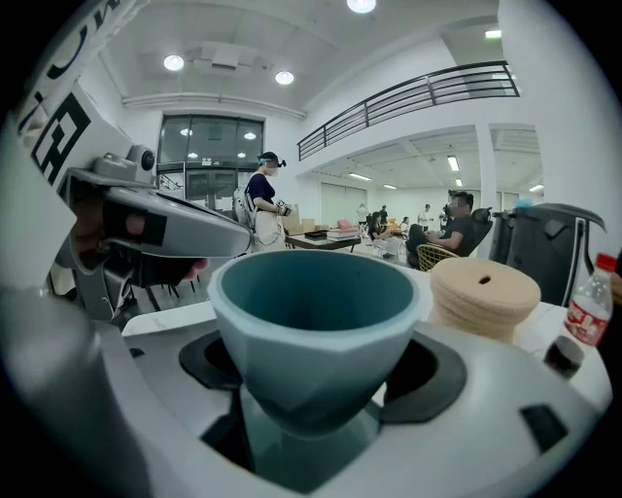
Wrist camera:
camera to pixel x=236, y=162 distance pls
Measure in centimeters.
439.1
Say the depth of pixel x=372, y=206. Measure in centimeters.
686.7
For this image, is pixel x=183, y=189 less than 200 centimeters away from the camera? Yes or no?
no
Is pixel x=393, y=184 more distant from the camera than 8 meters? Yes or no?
no
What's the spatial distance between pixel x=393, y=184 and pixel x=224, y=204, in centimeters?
671.8
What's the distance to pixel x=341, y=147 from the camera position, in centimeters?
339.9
